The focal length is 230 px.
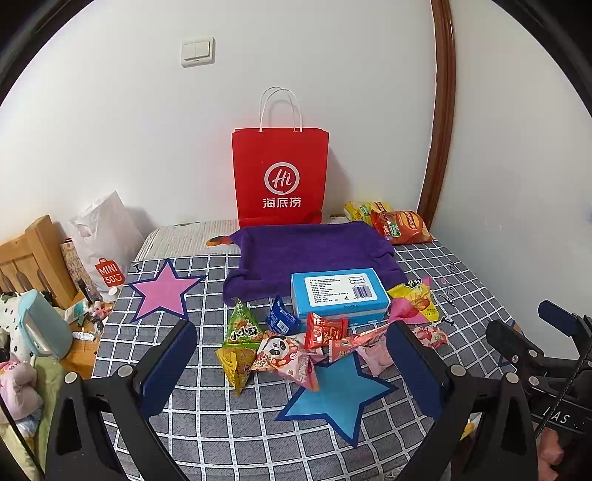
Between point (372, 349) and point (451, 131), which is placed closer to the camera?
point (372, 349)

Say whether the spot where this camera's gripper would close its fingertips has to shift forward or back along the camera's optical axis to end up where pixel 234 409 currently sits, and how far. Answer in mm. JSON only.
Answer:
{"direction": "forward", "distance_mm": 111}

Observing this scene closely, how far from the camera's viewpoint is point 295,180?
1.736ft

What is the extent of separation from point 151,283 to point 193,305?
0.129 m

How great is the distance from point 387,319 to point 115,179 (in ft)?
2.638

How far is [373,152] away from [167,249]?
0.675 m

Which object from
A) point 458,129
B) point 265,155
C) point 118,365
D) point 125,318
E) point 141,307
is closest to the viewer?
point 118,365

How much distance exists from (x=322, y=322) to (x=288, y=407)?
13.4cm

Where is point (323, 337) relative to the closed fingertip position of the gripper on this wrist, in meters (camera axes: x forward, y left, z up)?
(0.188, -0.047, -0.084)

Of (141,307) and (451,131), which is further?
(451,131)

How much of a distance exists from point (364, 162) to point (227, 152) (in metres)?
0.422

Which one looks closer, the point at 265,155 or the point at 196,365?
the point at 196,365

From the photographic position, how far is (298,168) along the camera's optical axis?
0.510 meters

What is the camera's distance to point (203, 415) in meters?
0.229

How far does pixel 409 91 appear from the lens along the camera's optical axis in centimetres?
52.5

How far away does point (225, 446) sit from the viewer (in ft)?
0.648

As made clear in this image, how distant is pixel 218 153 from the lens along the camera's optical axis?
21.91 inches

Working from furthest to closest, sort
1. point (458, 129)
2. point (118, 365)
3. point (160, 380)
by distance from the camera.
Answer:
1. point (458, 129)
2. point (118, 365)
3. point (160, 380)

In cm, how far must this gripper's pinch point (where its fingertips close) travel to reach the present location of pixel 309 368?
18.2

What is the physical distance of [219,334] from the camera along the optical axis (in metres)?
0.346

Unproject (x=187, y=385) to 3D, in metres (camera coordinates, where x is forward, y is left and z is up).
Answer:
(0.264, 0.150, -0.185)

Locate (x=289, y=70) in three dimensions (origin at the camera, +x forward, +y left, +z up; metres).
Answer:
(0.452, 0.006, 0.492)

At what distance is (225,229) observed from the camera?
0.623 meters

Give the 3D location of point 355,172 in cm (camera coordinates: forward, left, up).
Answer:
(67.4, -20.5, 27.0)

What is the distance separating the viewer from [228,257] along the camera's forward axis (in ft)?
1.681

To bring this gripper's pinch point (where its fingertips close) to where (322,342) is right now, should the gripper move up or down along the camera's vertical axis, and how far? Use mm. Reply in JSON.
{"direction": "down", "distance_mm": 90}

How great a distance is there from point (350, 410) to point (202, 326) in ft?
0.884
